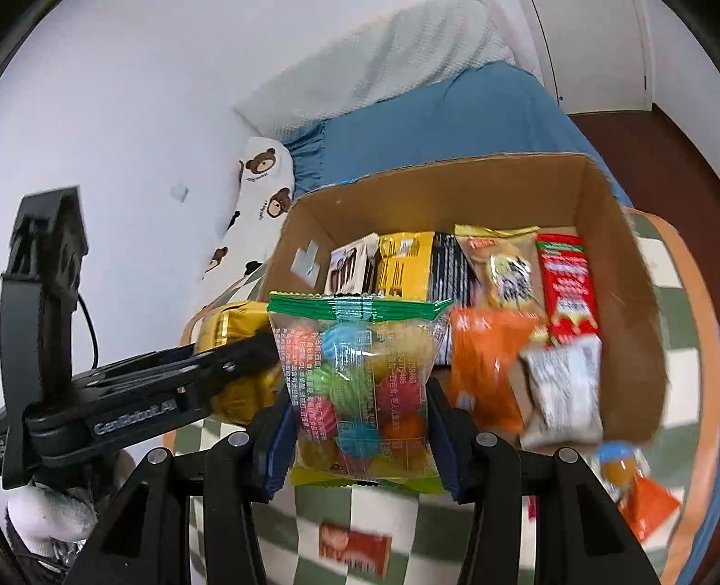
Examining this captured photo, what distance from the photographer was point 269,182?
1227 millimetres

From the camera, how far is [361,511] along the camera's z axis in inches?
9.77

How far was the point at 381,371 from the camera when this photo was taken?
89 mm

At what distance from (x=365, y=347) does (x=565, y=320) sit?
0.750 ft

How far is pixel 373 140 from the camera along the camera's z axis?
110.8 centimetres

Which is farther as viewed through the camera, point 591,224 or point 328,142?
point 328,142

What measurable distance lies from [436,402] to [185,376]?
86 mm

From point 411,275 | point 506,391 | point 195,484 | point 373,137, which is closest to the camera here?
point 195,484

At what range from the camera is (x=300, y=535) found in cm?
26.6

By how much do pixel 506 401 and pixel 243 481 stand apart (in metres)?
0.21

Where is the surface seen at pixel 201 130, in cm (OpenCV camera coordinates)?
(-81.4, -85.2, 115.1)

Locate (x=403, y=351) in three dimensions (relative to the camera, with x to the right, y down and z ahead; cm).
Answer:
(1.4, 1.8, 8.8)

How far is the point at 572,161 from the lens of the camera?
194 millimetres

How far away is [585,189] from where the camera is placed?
0.21 meters

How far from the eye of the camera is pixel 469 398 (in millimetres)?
224

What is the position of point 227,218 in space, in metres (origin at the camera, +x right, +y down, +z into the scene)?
(-0.641, -0.363, 1.260)

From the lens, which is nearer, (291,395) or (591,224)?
(291,395)

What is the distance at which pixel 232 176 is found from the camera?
4.289 ft

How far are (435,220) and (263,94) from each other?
1547 mm

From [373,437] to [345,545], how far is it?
28.4cm

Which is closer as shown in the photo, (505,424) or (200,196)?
(505,424)

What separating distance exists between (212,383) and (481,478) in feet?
0.33

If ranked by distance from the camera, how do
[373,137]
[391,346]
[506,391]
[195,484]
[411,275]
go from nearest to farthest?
1. [195,484]
2. [391,346]
3. [506,391]
4. [411,275]
5. [373,137]
